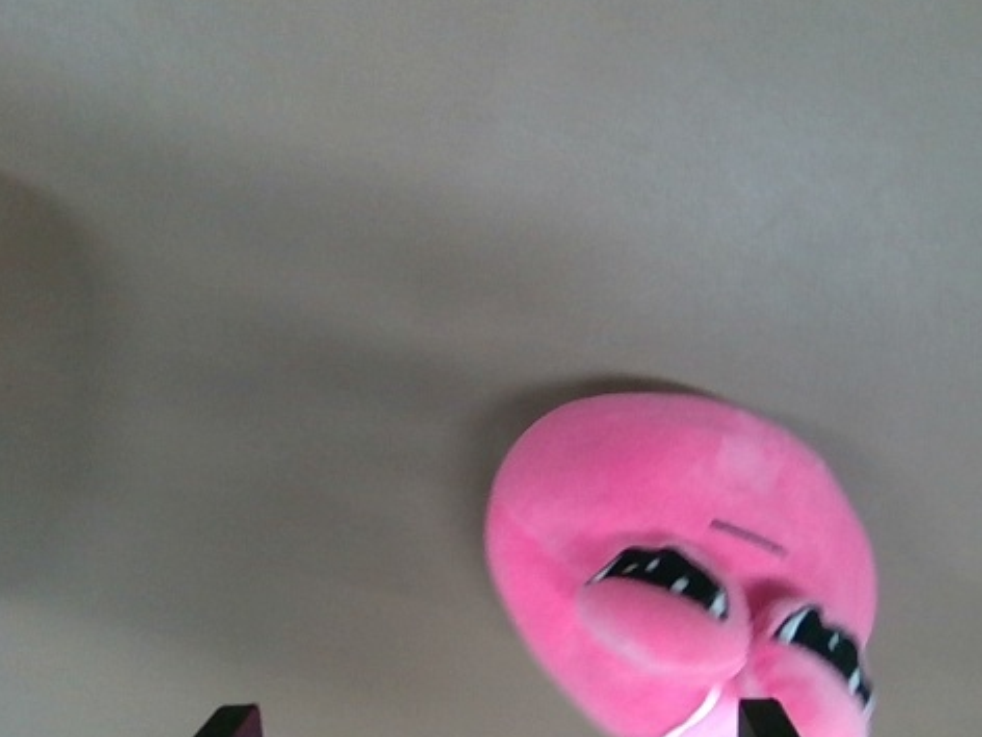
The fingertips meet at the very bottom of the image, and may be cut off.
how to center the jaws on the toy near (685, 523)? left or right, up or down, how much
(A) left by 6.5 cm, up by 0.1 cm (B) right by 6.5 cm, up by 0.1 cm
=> (B) right by 6.5 cm, up by 0.1 cm
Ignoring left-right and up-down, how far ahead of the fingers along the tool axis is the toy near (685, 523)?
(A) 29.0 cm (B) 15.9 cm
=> (B) 15.9 cm
